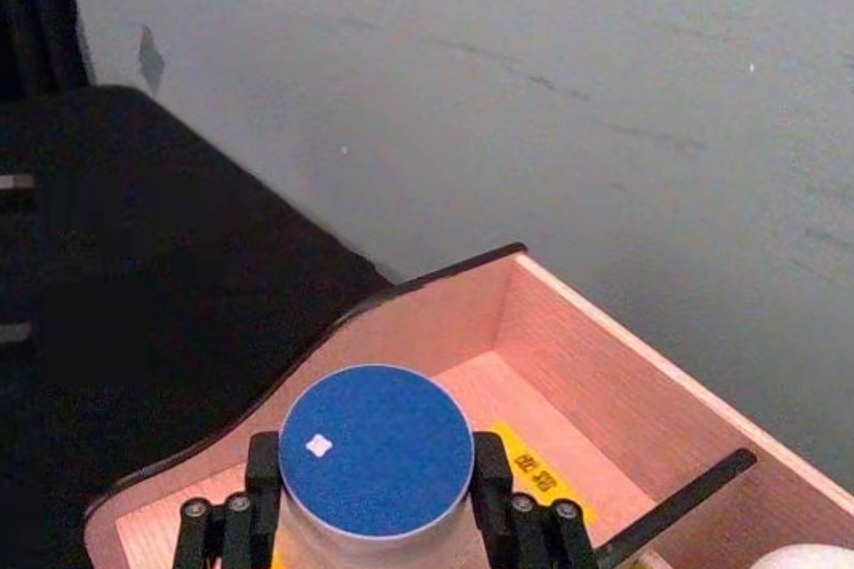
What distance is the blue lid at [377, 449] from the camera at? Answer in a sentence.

In this image, the depth of the blue lid at [377, 449] is roughly 0.149 m.

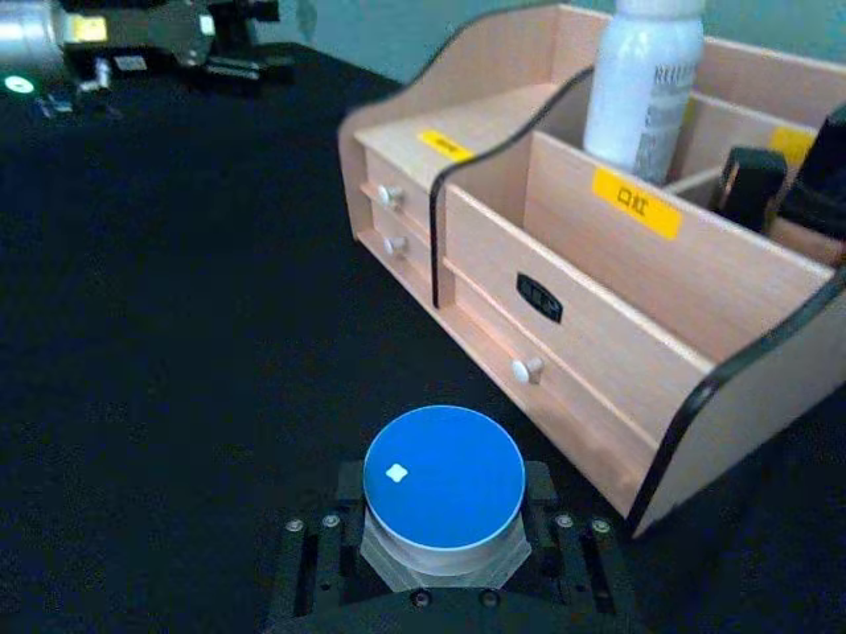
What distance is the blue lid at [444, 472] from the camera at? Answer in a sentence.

In this image, the depth of the blue lid at [444, 472] is roughly 0.150 m.

